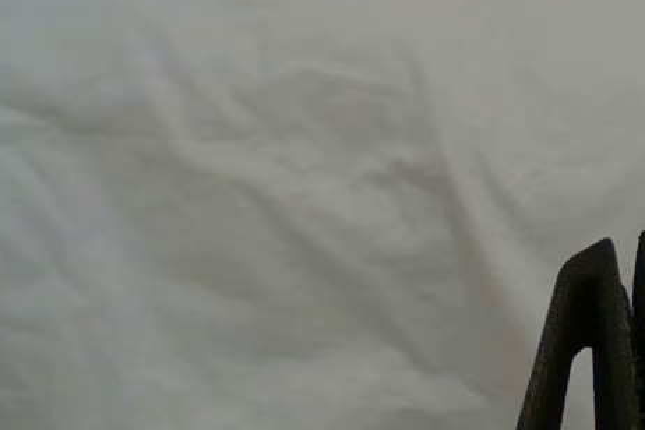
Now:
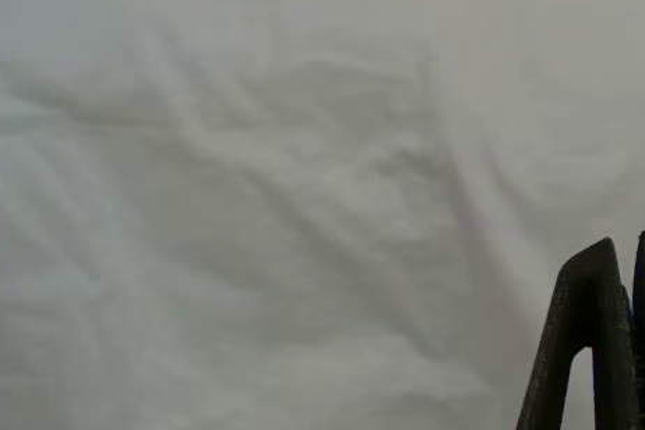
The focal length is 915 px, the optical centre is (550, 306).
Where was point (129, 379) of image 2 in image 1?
[119, 393]
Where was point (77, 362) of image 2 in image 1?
[67, 376]
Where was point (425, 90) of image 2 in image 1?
[419, 100]
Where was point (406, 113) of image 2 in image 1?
[401, 124]
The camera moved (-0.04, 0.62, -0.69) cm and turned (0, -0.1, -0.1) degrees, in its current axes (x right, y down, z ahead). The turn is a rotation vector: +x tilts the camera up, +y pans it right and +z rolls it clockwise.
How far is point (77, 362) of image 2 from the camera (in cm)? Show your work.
In image 1: (67, 376)
Lens distortion: small
Without the rotation = (67, 376) rotated by (0, 0.1, 0.1) degrees = (69, 375)
Disparity in y = 375 - 362 = 13 px
Pixels from centre = 375 - 306 = 69 px
Depth = (focal length * move down - pixels from centre * move ahead) / disparity = (915 * 0.62 - 69 * (-0.69)) / 13 = (567.3 - (-47.61)) / 13 = 614.91 / 13 = 47.3 cm
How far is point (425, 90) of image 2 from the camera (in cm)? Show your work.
In image 1: (419, 100)
Lens distortion: small
Without the rotation = (419, 100) rotated by (0, 0.1, 0.1) degrees = (421, 100)
Disparity in y = 100 - 90 = 10 px
Pixels from centre = 100 - 306 = -206 px
Depth = (focal length * move down - pixels from centre * move ahead) / disparity = (915 * 0.62 - (-206) * (-0.69)) / 10 = (567.3 - 142.14) / 10 = 425.16 / 10 = 42.5 cm
